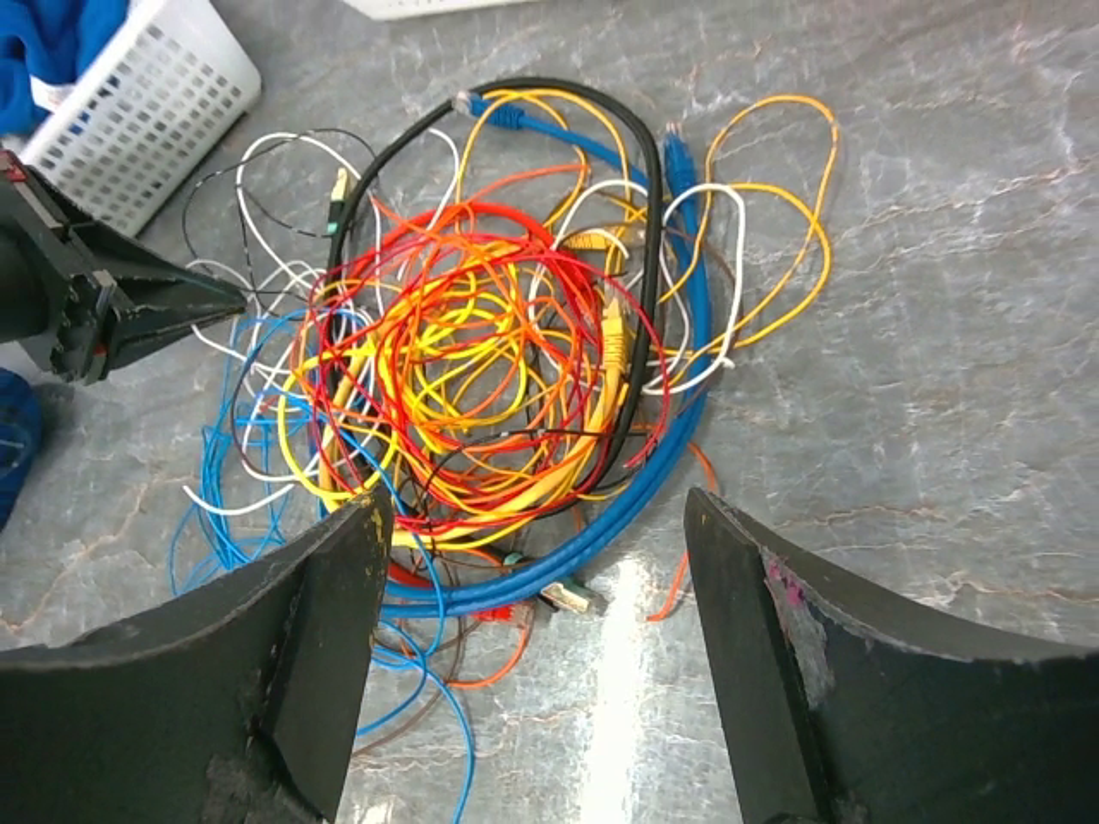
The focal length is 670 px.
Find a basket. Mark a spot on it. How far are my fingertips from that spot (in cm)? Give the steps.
Where the fingertips would meet: at (537, 507), depth ≈ 14.9 cm
Basket: at (174, 78), depth ≈ 44.8 cm
Ahead = object depth - fingertip depth = 44.8 - 14.9 = 29.9 cm
Right of the fingertips ≈ -24.9 cm
Down from the fingertips ≈ -24.7 cm
Straight-line distance = √(ahead² + right² + down²) = √(29.9² + (-24.9)² + (-24.7)²) = 46.1 cm
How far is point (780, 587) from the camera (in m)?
0.09
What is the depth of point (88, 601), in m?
0.44
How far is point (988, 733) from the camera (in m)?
0.05
